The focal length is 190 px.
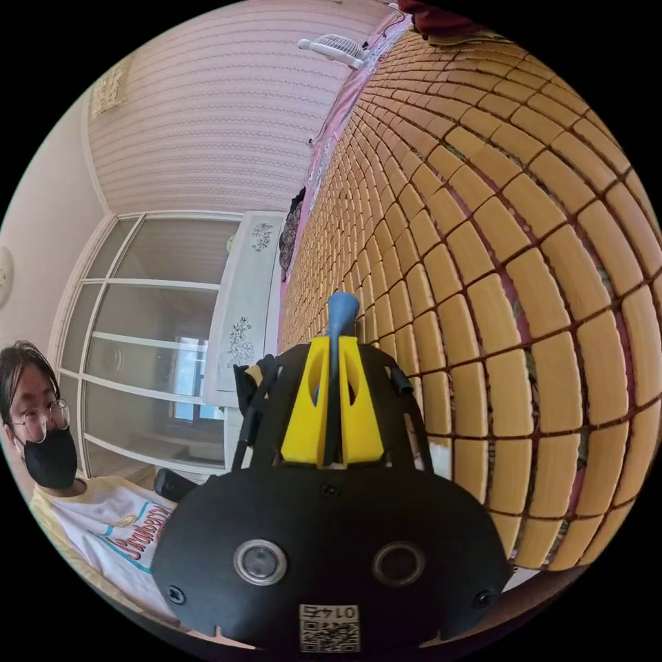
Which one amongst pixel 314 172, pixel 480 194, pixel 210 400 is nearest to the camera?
pixel 480 194

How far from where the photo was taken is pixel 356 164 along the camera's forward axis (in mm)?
336

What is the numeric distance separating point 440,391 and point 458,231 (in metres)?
0.121

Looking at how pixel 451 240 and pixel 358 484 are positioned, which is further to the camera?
pixel 451 240

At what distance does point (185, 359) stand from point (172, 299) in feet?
2.299

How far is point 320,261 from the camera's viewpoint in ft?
1.794

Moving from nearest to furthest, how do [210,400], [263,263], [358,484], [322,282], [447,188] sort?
[358,484], [447,188], [322,282], [210,400], [263,263]

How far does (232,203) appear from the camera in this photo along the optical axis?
1.884 m

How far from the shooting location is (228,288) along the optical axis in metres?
1.742

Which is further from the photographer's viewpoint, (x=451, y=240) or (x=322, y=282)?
(x=322, y=282)

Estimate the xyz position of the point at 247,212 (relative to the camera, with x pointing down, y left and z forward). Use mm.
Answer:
(-1639, 1108, 2054)

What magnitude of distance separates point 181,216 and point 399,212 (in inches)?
116.43

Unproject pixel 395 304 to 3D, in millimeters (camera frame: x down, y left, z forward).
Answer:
(-36, -64, 192)

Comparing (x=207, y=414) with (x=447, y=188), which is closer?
(x=447, y=188)

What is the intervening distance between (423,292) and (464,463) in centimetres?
13.7

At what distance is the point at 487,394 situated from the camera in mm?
91

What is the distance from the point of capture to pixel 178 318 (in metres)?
1.634

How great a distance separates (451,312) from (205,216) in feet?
9.697

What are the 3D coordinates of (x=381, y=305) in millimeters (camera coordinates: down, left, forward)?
(-39, -56, 218)

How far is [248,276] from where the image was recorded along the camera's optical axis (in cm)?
182.2

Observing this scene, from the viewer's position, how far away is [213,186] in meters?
1.582

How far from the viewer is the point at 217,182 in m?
1.548

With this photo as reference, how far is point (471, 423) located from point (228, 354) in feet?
5.907
